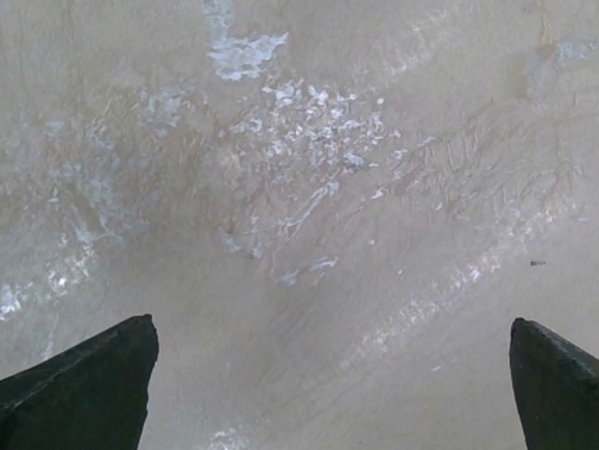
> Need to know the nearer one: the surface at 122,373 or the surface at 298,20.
the surface at 122,373
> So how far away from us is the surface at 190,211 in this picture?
25.3 cm
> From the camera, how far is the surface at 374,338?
27.2 cm
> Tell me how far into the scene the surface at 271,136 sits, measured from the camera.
25.6 cm
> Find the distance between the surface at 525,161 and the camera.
27.8 cm
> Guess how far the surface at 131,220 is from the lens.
24.9 cm
